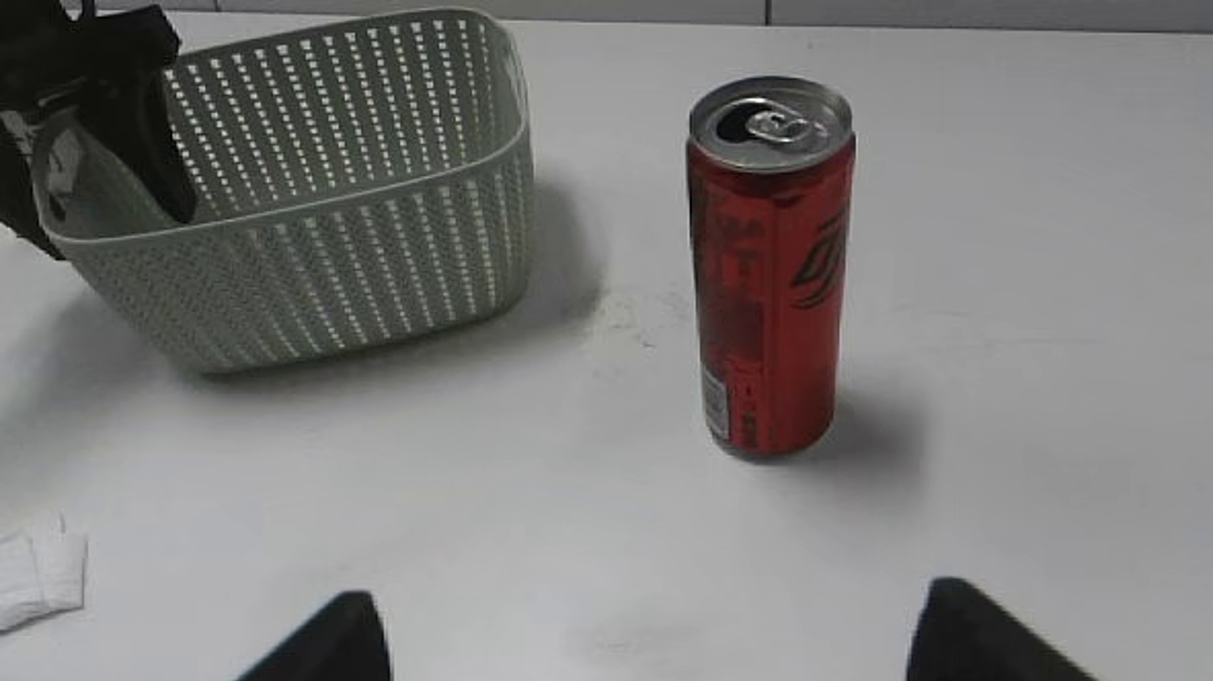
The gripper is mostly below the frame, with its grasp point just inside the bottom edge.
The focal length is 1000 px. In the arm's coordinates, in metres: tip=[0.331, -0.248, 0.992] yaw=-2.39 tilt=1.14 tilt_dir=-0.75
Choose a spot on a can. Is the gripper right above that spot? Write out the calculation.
Can: pixel (770, 269)
Spot straight below the gripper: below the image
Error right in the image ≈ 0.028 m
Error up in the image ≈ 0.196 m
Image right, in the arm's axes = (cos(yaw), sin(yaw)) = (cos(-2.39), sin(-2.39)) = (-0.731, -0.683)
Image up, in the arm's axes = (-sin(yaw), cos(yaw)) = (0.683, -0.731)
Move = error right × image right + error up × image up = 0.028 × (-0.731, -0.683) + 0.196 × (0.683, -0.731) = (0.113, -0.162) m
Target = tip + move = (0.331, -0.248) + (0.113, -0.162) = (0.444, -0.410) m
Distance to move = √(0.113² + (-0.162)²) = 0.198 m
Lined up (within 0.02 m)? 0.198 ≥ 0.02, so no
